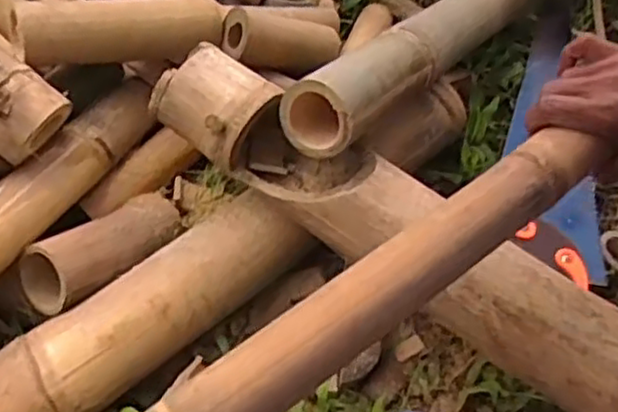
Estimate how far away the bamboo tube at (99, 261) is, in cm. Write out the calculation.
Edges: (24, 294), (172, 202)
Actual span ≈ 16.2 cm
Span in the image = √((172 − 24)² + (294 − 202)²) = 174 px
Focal length ≈ 700 px
Distance from the camera = focal length × actual span ÷ span in the image = 700 × 16.2 ÷ 174 = 65.2 cm
